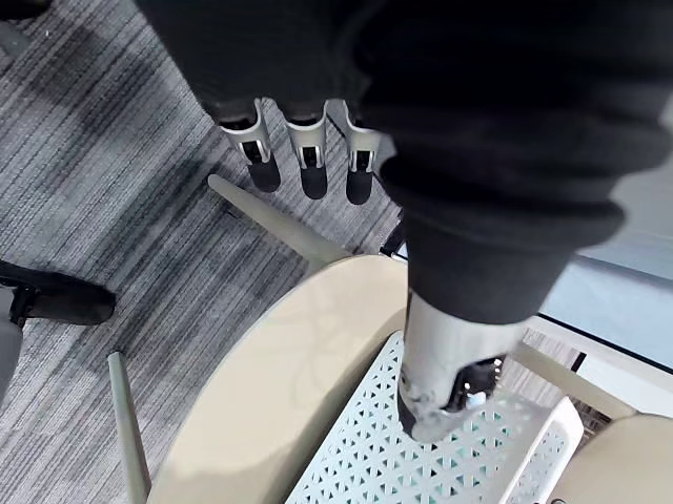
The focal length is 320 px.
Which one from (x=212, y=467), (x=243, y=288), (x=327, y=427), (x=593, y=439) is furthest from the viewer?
(x=243, y=288)

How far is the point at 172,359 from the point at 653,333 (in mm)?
764

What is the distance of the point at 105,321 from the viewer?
1.706 ft

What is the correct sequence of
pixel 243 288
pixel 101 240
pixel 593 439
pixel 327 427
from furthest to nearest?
pixel 243 288 → pixel 101 240 → pixel 593 439 → pixel 327 427

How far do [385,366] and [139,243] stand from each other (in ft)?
1.504

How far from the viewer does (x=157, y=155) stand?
1.637 ft

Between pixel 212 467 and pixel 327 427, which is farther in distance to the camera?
pixel 327 427

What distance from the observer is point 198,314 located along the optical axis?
1.959ft

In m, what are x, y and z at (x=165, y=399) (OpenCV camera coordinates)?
(-0.343, 0.269, 0.609)

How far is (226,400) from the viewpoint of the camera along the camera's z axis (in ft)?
0.684

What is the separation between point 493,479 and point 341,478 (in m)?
0.115

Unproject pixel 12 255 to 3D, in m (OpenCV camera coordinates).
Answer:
(-0.469, -0.006, 0.443)

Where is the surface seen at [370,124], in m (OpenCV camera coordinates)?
(0.005, -0.027, 0.063)

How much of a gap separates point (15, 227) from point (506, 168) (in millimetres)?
622

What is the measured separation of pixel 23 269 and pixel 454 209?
2.030 ft

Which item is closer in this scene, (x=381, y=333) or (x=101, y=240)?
(x=381, y=333)

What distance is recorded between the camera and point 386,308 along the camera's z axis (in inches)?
10.78

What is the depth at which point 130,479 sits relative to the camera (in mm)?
330

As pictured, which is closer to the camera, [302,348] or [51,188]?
[302,348]

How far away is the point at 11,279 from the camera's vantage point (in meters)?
0.420

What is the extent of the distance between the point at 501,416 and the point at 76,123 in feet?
2.019

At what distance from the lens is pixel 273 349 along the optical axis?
0.720 feet

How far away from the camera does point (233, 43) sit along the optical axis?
2.44 inches
